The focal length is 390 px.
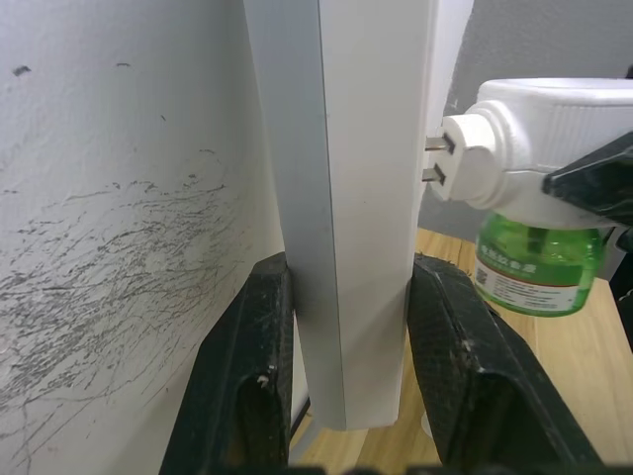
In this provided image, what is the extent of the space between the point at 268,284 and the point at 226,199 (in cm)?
4.7

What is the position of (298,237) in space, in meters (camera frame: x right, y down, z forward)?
(-0.004, 0.000, 0.079)

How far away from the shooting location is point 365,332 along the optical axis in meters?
0.091

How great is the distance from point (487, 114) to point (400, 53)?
0.059 meters

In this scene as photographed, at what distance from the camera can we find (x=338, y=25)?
0.061 meters

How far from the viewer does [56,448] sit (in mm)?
91

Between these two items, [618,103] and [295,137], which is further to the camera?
[618,103]

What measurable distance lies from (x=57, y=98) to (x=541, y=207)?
0.121 m

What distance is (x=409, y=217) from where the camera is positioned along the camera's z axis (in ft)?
0.252

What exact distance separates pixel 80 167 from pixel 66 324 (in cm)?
3.4

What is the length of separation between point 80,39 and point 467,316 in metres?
0.087

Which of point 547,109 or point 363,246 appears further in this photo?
point 547,109

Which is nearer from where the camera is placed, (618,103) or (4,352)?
(4,352)

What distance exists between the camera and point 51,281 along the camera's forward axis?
7.9cm

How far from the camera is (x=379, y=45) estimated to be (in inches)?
2.48

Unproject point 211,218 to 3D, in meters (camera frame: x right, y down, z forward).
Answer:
(-0.031, -0.005, 0.115)

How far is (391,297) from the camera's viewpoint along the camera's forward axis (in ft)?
0.281

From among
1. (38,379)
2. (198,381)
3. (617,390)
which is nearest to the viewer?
(198,381)

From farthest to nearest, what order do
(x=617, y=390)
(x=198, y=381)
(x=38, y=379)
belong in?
(x=617, y=390) → (x=38, y=379) → (x=198, y=381)

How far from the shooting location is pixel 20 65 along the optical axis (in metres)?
0.065

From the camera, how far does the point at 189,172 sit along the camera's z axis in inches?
4.04

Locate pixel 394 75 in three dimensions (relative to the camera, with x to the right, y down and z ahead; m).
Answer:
(0.013, -0.027, 0.066)

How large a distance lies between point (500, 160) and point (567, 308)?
0.071m
